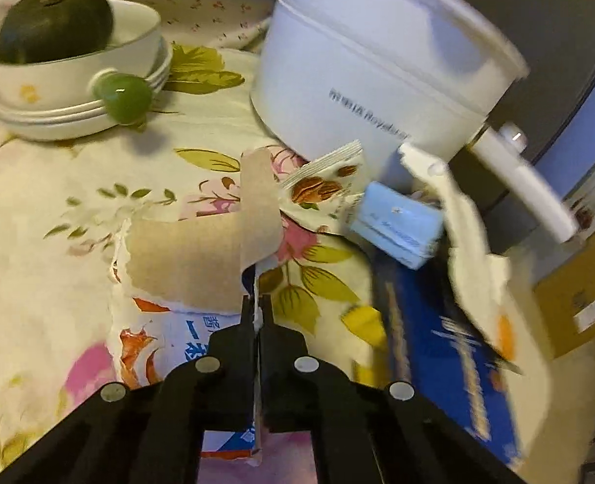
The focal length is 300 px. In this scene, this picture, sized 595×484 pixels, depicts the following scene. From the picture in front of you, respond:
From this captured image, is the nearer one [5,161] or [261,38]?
[5,161]

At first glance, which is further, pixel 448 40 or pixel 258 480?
pixel 448 40

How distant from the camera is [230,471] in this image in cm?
11.2

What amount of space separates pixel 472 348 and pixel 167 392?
0.566 feet

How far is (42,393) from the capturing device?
0.09 metres

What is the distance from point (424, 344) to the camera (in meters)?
0.14

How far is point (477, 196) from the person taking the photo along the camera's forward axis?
413 millimetres

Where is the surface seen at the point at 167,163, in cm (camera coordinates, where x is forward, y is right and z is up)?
(19.9, -9.3, 5.7)

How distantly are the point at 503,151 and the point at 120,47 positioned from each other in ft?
1.12

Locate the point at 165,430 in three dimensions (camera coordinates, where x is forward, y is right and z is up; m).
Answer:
(0.052, -0.027, -0.042)

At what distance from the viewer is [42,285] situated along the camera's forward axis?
0.392 ft

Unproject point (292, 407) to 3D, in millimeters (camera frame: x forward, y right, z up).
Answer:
(70, 0, -43)

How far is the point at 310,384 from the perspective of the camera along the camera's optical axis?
2.95 inches

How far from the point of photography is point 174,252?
15.2 centimetres

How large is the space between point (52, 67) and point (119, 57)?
4.6cm

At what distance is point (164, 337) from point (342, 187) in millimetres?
166

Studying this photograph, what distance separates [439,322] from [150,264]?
0.541 feet

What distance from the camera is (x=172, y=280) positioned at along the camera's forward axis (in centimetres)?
14.3

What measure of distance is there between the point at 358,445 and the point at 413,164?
7.25 inches

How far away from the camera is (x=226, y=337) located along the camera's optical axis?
93mm

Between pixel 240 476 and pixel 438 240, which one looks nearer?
pixel 240 476

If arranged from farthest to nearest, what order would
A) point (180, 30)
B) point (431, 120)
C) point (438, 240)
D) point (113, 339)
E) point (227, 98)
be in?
1. point (180, 30)
2. point (227, 98)
3. point (431, 120)
4. point (438, 240)
5. point (113, 339)

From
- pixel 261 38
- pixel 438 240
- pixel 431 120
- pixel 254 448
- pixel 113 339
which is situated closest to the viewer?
pixel 254 448
